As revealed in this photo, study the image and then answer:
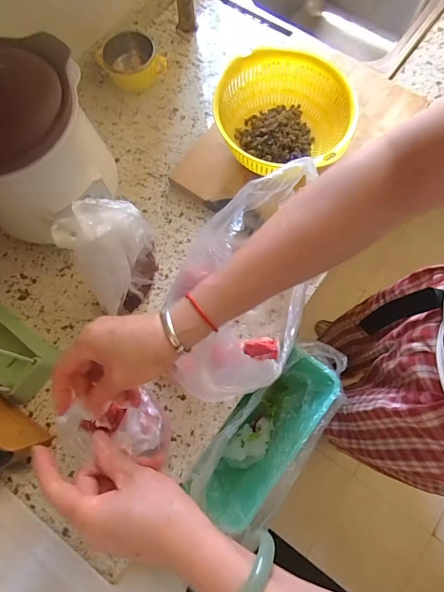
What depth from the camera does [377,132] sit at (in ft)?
2.02

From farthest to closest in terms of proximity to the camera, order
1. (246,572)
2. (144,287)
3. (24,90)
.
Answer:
(144,287), (24,90), (246,572)

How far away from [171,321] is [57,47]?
0.39 m

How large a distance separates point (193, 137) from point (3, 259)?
1.284ft

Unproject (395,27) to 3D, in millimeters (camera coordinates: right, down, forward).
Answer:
(497, -769, 1004)

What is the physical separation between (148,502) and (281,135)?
1.751ft

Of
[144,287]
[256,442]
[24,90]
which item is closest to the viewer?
[24,90]

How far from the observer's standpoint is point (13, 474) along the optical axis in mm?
456

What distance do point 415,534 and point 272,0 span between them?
165.2cm

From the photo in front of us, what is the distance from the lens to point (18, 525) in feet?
1.34

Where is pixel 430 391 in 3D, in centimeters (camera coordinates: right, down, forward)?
(24.6, 11.2, 40.7)

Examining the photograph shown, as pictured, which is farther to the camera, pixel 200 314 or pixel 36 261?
pixel 36 261

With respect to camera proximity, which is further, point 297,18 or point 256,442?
point 297,18

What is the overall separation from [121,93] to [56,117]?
284 mm

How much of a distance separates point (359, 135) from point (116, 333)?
0.56m

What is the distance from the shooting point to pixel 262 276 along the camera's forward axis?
286 millimetres

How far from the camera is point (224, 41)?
701mm

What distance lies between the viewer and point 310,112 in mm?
604

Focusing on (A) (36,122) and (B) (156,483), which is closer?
(B) (156,483)

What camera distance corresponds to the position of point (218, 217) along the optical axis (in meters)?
0.47

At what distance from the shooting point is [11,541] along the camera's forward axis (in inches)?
14.93

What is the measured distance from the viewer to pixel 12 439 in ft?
1.43

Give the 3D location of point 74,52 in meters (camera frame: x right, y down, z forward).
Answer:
(-0.275, -0.454, 0.663)
